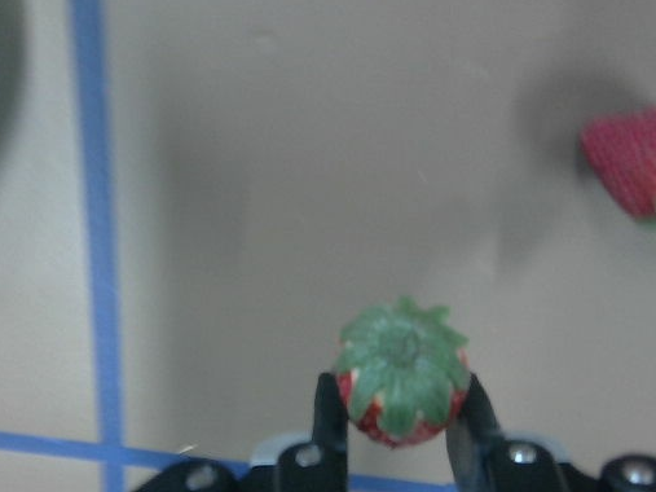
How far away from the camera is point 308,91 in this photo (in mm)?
182

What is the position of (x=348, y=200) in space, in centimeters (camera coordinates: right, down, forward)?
(0.7, -1.5, 19.7)

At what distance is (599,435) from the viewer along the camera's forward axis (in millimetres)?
234

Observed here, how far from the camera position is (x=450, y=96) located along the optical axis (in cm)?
18.1

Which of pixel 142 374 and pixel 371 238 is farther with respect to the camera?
pixel 142 374

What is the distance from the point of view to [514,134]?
0.184 m

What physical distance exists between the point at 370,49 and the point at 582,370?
0.458 ft

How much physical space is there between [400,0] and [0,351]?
188 millimetres

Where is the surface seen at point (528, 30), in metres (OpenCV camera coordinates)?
(0.057, -0.061, 0.172)

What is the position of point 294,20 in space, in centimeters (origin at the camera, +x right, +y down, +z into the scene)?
(-0.9, -6.4, 17.4)

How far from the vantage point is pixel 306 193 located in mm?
196

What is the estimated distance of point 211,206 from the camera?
20.0cm

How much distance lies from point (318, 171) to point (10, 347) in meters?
0.134

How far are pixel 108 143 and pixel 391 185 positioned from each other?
90mm

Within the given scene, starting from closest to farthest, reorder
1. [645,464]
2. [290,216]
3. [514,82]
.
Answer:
1. [645,464]
2. [514,82]
3. [290,216]

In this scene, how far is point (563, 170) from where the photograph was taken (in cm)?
18.9

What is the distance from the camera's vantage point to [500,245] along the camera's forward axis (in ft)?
0.659

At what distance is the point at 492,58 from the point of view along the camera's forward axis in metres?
0.175

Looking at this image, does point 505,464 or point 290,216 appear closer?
point 505,464

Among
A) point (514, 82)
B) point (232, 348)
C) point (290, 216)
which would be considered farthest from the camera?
point (232, 348)

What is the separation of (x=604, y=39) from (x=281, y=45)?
9.3cm

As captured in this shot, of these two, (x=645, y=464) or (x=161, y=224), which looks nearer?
(x=645, y=464)

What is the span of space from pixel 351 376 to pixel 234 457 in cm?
12.4
